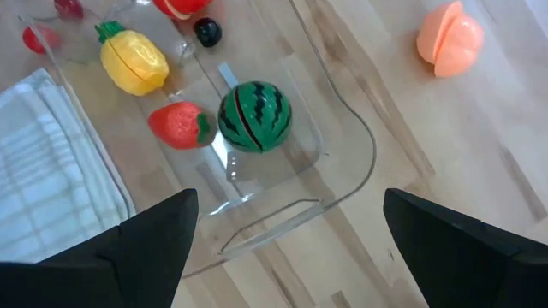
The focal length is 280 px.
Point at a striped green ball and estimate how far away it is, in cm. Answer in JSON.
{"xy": [255, 112], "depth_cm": 21.2}
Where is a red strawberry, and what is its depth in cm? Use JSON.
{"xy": [180, 125], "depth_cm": 23.2}
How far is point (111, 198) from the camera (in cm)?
26.0
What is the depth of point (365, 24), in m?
0.274
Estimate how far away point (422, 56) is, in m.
0.259
